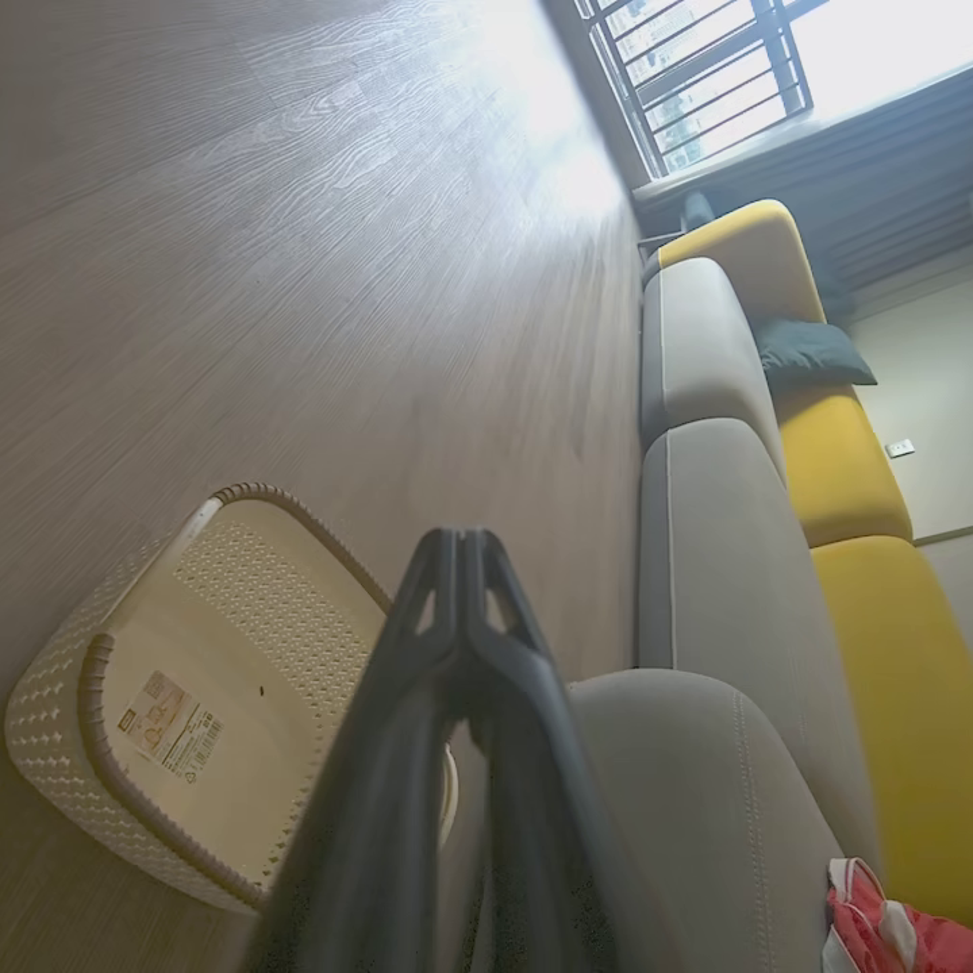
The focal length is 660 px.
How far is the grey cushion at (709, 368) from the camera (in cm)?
209.2
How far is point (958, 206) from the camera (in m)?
3.171
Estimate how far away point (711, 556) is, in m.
1.473
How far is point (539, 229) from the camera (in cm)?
186.8
